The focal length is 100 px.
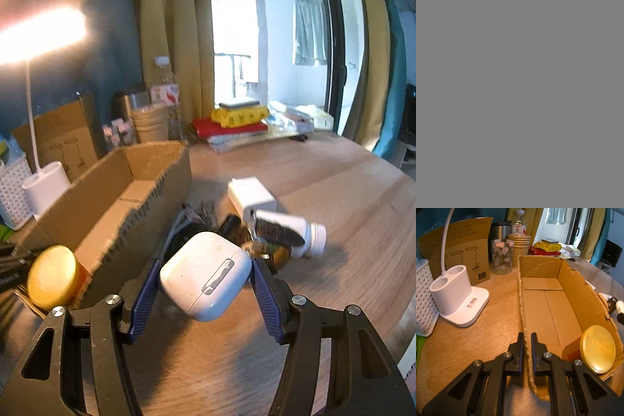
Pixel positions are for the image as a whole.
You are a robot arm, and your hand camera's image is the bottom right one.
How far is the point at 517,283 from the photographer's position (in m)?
0.248

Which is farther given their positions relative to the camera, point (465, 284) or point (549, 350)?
point (465, 284)

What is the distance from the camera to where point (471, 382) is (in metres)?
0.048

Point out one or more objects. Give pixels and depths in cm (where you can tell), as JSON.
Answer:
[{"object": "open cardboard box", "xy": [548, 303], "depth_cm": 20.0}, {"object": "patterned glass", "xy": [502, 255]}, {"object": "brown lamp carton", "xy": [463, 252], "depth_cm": 16.1}, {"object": "yellow-lidded jar", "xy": [597, 350], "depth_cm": 7.0}]

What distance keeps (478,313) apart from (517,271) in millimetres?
194

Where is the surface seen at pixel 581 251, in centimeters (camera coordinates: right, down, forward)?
(73.4, -73.5, 83.4)

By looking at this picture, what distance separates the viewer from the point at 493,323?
16.8 cm

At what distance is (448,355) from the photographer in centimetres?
11.8

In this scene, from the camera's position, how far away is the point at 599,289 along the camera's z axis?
0.932 feet

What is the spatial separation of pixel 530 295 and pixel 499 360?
0.166m

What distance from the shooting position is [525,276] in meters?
0.254

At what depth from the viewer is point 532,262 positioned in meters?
0.224

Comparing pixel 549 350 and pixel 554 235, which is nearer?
pixel 549 350

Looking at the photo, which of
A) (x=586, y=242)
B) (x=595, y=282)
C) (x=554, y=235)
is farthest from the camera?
(x=554, y=235)

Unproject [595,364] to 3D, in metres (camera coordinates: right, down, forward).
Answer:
(0.069, 0.051, 0.062)

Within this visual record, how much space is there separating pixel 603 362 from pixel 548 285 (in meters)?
0.213

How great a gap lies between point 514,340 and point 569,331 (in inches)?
3.84

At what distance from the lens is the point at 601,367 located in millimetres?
58
